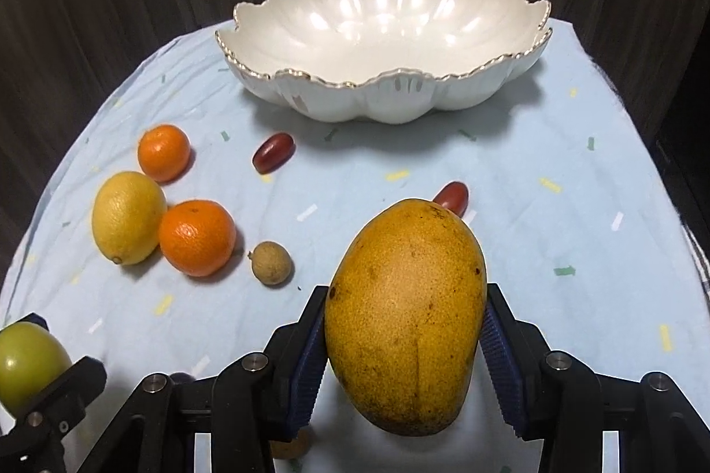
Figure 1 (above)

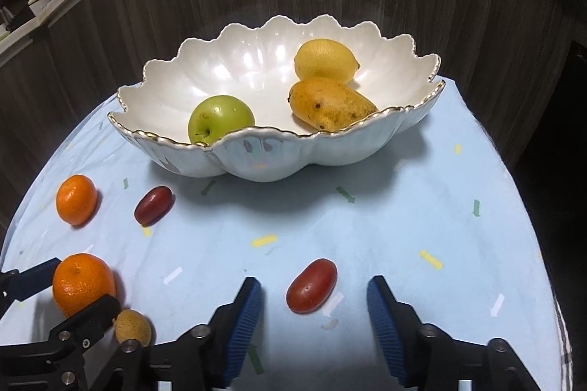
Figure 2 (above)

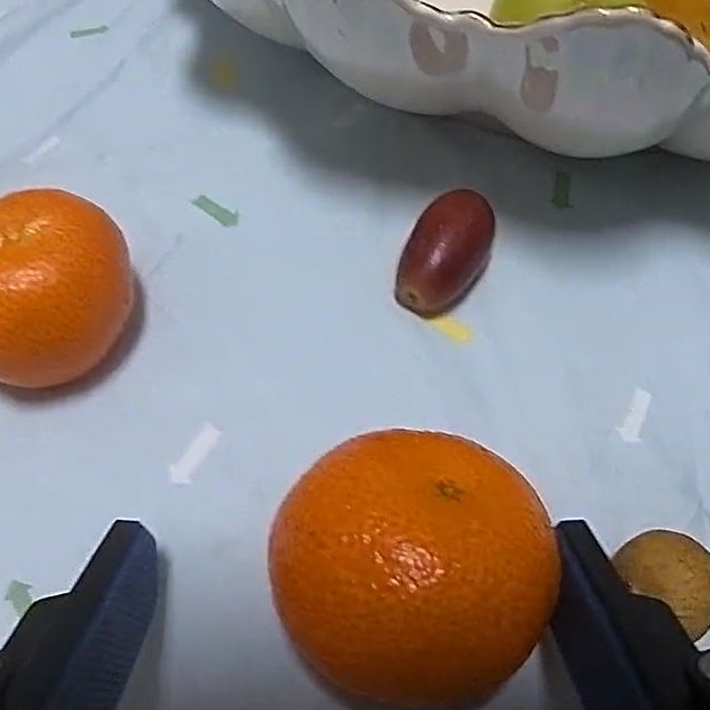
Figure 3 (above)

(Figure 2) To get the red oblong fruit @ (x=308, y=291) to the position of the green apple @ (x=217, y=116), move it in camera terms 6.0 cm to the left, 10.0 cm up and 3.2 cm forward.
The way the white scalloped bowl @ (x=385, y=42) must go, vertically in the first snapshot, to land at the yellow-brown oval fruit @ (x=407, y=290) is down.
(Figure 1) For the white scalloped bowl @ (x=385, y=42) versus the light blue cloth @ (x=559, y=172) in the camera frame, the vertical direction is up.
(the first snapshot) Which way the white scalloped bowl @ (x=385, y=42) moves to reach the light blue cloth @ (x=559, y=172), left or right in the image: right.
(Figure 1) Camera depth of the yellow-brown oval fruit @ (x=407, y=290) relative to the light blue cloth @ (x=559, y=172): closer.
